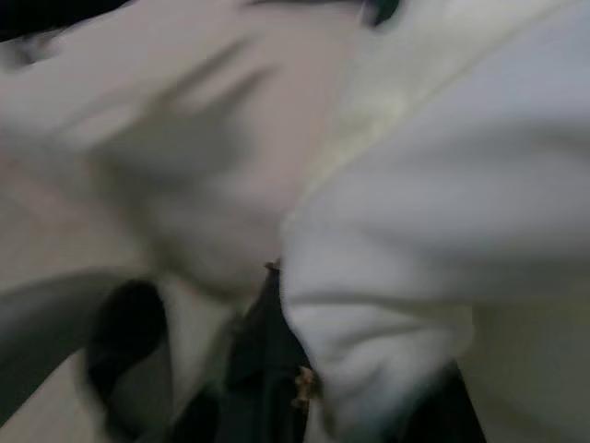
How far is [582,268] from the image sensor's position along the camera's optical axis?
6.3cm

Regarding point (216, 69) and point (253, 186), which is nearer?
point (253, 186)

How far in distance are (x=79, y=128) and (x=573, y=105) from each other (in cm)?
32.8

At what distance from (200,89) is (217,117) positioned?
37 mm

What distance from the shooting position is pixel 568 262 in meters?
0.06

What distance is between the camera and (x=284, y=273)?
6.9 centimetres

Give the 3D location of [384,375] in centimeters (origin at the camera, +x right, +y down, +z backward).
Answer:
(1.5, 2.6, -6.1)

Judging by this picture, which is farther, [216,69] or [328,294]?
[216,69]

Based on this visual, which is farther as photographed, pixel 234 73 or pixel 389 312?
pixel 234 73

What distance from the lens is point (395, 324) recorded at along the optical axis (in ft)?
0.20

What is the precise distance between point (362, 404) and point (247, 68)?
23.8cm

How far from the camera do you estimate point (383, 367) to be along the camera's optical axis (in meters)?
0.06

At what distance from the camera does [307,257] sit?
0.213ft

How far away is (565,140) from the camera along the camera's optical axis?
56mm

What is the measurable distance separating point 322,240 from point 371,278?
11mm

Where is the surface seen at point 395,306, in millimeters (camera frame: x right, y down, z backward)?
(16, 14, -61)

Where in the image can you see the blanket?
(433, 212)

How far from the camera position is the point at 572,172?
0.06 m
